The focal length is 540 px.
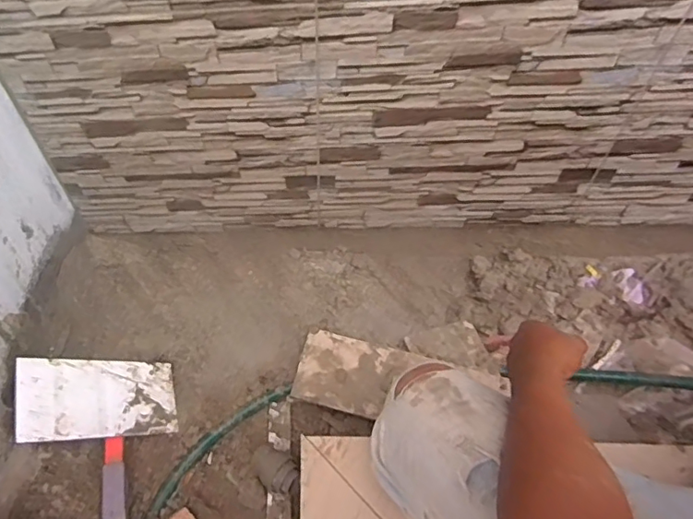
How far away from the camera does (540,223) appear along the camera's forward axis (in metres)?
0.907

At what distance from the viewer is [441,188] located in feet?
2.737

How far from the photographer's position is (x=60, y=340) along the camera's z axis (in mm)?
770

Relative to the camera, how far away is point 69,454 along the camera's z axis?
29.01 inches

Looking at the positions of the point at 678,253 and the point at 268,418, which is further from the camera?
the point at 678,253

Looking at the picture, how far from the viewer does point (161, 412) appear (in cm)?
79.9

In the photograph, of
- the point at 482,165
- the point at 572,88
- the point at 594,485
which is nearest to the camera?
the point at 594,485

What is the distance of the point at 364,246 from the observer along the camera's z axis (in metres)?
0.976

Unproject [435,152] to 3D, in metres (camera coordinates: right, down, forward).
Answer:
(0.118, -0.151, 0.770)

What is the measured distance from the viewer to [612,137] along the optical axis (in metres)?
0.772

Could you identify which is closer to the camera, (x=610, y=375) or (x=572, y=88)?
(x=572, y=88)

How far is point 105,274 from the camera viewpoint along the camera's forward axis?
89.9 cm

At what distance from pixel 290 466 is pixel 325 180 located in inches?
16.25

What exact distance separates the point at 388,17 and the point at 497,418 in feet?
1.435

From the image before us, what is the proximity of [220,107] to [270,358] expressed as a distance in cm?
41.9

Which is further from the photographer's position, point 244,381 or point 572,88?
point 244,381

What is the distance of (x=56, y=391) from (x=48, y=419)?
0.041 meters

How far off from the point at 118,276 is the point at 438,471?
655 mm

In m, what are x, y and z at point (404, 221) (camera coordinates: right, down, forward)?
(0.088, -0.062, 0.885)

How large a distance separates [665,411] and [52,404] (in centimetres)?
88.7

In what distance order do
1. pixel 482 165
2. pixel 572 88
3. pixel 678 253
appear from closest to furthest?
1. pixel 572 88
2. pixel 482 165
3. pixel 678 253

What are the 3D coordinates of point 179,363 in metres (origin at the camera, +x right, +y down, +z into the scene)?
(-0.281, 0.173, 0.864)

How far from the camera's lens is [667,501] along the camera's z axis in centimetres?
50.9
